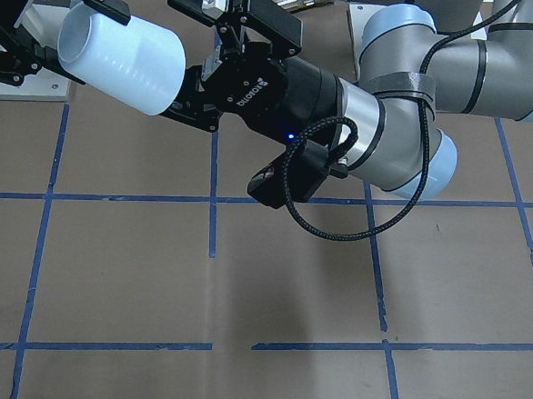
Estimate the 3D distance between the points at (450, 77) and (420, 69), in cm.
3.5
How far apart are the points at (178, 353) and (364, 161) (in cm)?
39.6
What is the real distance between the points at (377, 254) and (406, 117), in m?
0.366
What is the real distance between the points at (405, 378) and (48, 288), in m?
0.507
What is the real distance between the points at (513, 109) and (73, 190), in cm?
63.8
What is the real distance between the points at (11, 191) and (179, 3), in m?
0.591
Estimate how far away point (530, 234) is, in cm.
96.6
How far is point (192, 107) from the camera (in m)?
0.582
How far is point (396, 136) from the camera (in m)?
0.579
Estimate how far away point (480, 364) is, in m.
0.857
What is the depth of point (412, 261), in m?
0.937
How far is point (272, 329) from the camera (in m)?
0.866
